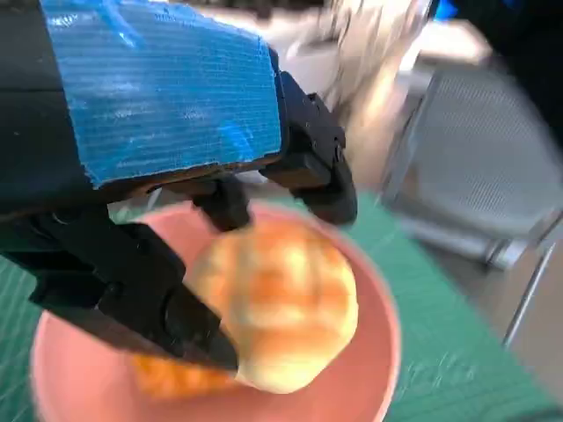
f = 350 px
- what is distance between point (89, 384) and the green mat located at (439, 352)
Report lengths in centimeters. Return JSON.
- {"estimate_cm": 27.1}
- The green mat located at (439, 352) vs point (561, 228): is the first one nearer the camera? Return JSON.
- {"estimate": true}
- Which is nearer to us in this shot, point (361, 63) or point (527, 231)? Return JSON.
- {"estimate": "point (527, 231)"}
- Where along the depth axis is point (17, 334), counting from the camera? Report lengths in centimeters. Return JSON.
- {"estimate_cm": 27.5}
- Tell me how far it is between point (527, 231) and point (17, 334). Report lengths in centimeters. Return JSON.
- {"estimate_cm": 114.8}
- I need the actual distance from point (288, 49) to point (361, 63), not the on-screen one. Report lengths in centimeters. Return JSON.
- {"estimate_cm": 172.5}
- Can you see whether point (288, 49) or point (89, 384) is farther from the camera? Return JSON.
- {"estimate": "point (288, 49)"}
